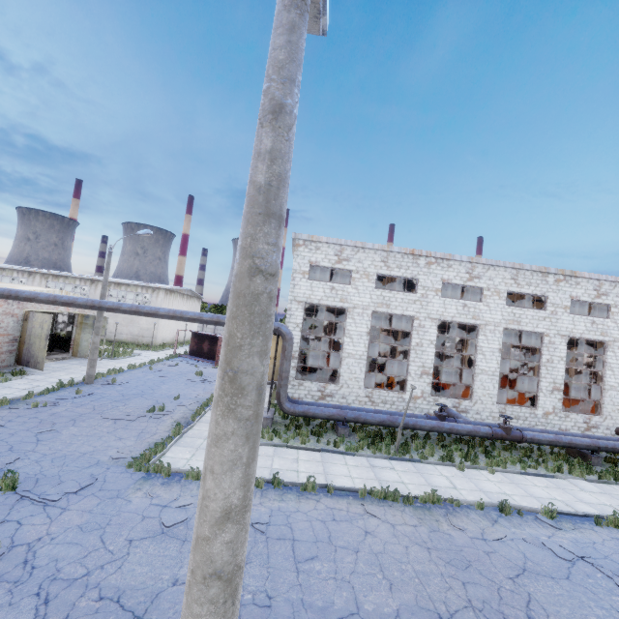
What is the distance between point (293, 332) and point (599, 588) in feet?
52.6

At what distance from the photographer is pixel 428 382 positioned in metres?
20.5

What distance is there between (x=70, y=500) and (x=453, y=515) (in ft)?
36.5

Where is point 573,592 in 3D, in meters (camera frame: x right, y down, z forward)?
(6.15, 6.61, 7.23)

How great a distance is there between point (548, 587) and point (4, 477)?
45.8 ft

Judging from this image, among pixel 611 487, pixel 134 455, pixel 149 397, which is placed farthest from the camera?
pixel 149 397

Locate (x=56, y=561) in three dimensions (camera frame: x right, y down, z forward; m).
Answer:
(-5.15, 5.13, 6.30)

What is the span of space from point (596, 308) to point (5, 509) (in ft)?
148

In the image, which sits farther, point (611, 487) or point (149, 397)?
point (149, 397)

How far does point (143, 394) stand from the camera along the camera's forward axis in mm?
18953

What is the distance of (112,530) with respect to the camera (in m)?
7.35

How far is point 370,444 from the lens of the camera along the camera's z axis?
50.0ft

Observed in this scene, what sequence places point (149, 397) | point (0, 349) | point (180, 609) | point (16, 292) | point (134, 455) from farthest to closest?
point (0, 349) > point (149, 397) > point (16, 292) > point (134, 455) > point (180, 609)

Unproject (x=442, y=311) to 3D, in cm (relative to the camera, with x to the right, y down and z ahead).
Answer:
(892, 16, 2077)

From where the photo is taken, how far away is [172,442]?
12273 millimetres

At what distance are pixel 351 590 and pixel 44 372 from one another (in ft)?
78.3

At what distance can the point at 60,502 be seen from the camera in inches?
319

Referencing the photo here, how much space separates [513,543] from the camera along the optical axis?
8.80m

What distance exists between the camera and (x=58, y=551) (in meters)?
6.55

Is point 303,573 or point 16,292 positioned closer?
point 303,573

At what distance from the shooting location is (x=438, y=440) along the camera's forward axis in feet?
55.2

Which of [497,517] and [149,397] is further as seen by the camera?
[149,397]

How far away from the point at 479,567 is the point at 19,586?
32.2 ft
